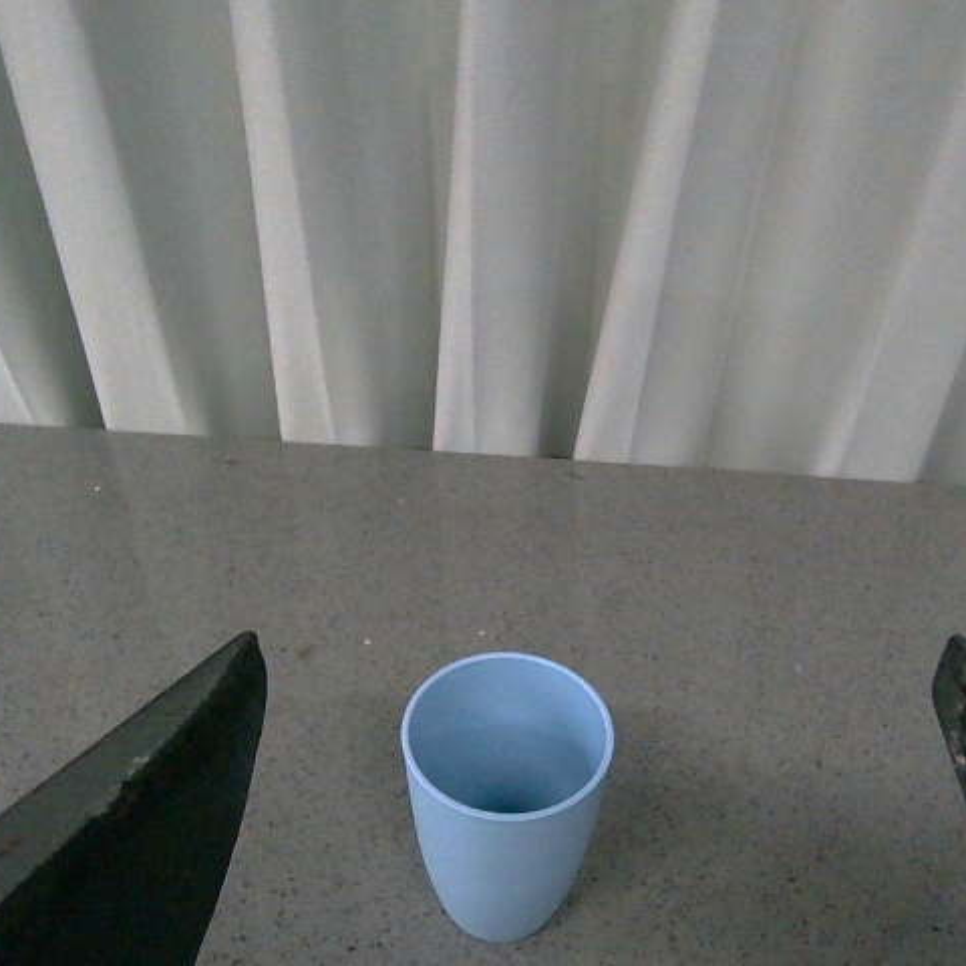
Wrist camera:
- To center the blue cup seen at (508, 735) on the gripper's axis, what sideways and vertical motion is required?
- Left: 13 mm and down: 195 mm.
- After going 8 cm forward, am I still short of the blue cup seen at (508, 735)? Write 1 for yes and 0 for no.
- 1
